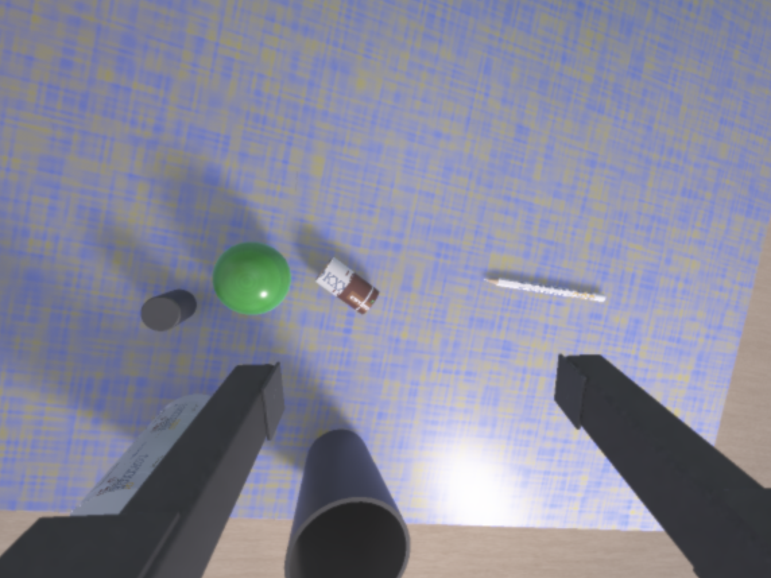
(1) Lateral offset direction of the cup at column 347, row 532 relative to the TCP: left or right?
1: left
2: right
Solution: 1
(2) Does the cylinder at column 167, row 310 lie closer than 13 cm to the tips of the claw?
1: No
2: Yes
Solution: 1
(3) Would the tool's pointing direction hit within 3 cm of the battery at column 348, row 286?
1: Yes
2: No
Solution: 2
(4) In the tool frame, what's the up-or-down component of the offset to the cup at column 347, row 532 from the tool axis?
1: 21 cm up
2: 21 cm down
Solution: 2
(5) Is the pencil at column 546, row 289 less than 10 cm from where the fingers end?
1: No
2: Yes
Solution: 1
